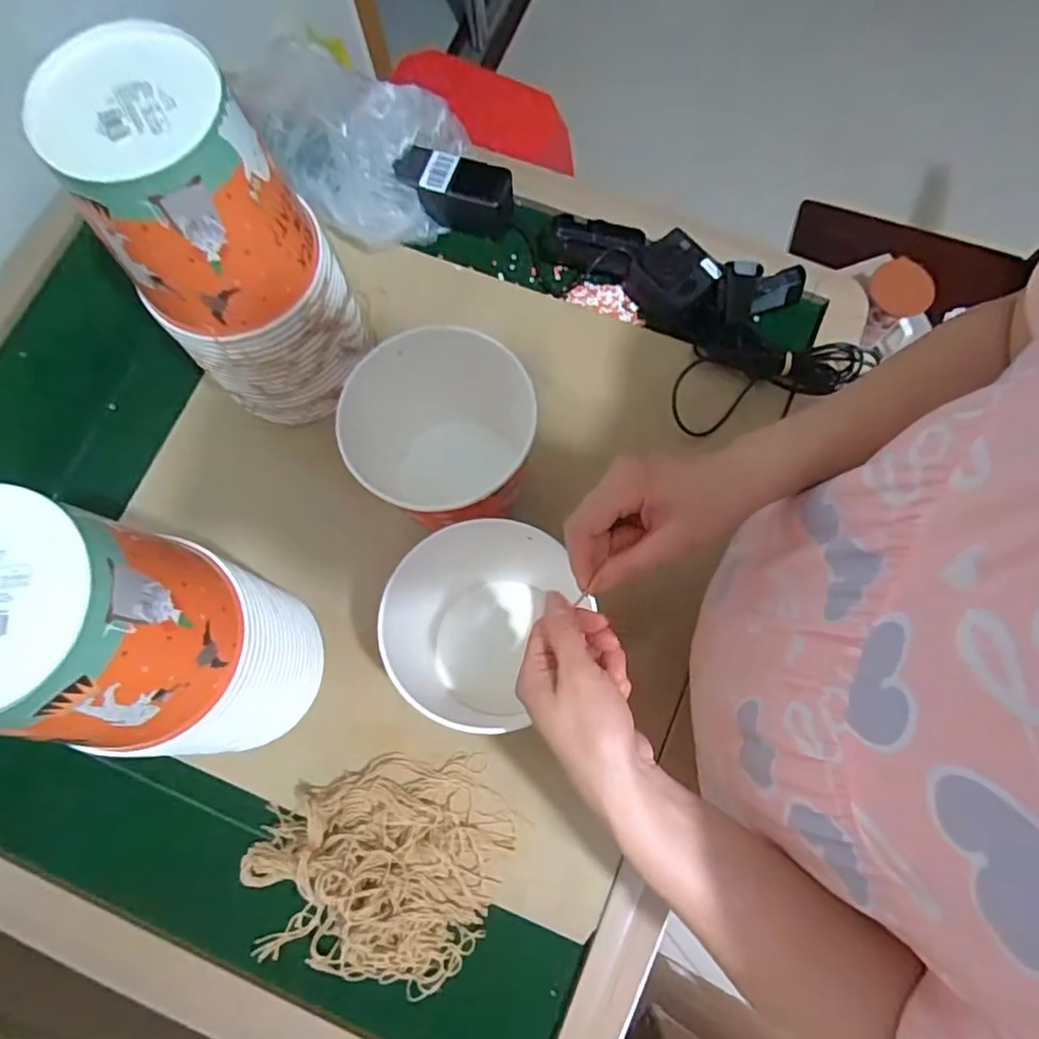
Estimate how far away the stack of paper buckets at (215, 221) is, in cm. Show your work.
Opposite edges: (66, 40), (332, 410)
Real size ≈ 39.6 cm
Size in pixels = √((332 − 66)² + (410 − 40)²) = 456 px
Focal length ≈ 590 px
Distance from the camera = focal length × real size / size in pixels = 590 × 39.6 / 456 = 51.2 cm
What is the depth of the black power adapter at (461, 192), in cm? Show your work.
Opposite edges: (394, 173), (514, 205)
Real size ≈ 13.9 cm
Size in pixels = √((514 − 394)² + (205 − 173)²) = 124 px
Distance from the camera = focal length × real size / size in pixels = 590 × 13.9 / 124 = 66.1 cm
